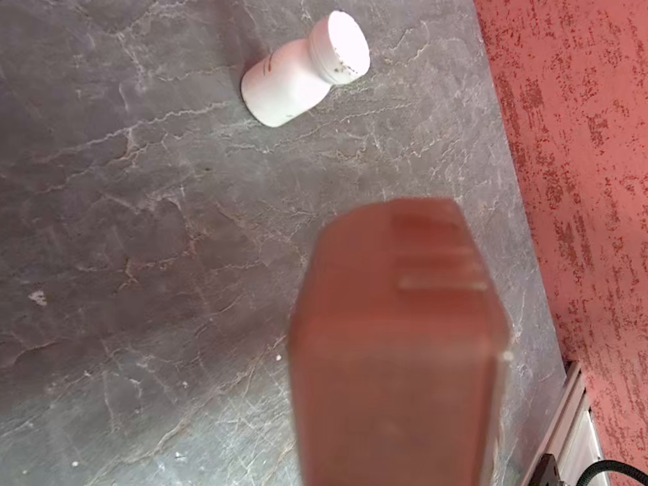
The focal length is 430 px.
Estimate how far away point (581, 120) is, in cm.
61.7
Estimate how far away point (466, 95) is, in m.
0.521
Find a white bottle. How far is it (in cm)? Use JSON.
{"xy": [285, 84], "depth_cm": 23.4}
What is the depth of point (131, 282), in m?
0.187
